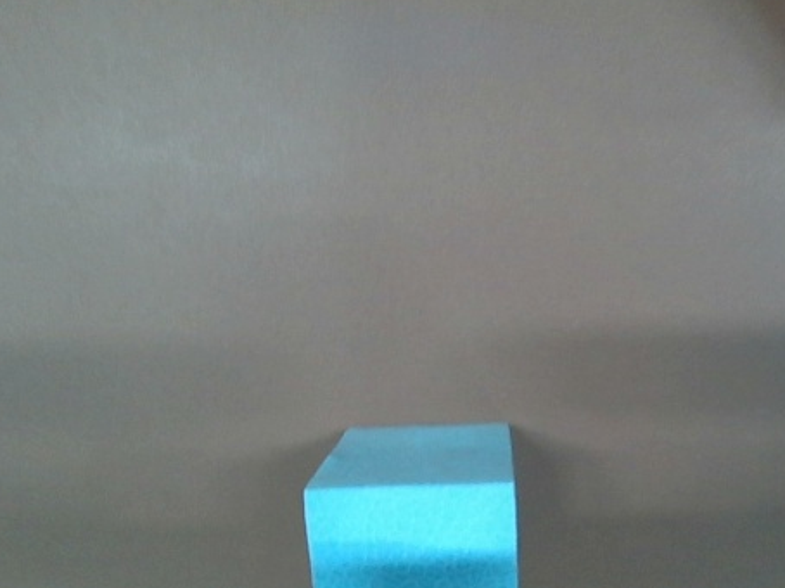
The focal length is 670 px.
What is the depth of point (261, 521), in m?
0.252
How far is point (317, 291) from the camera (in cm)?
23.5
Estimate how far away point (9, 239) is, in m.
0.234
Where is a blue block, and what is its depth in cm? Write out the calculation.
Location: (410, 507)
Endpoints: (309, 554), (515, 549)
Apparent size = √((515 − 309)² + (554 − 549)²) = 206 px
Real size ≈ 5.7 cm
Distance from the camera = focal length × real size ÷ apparent size = 670 × 5.7 ÷ 206 = 18.5 cm
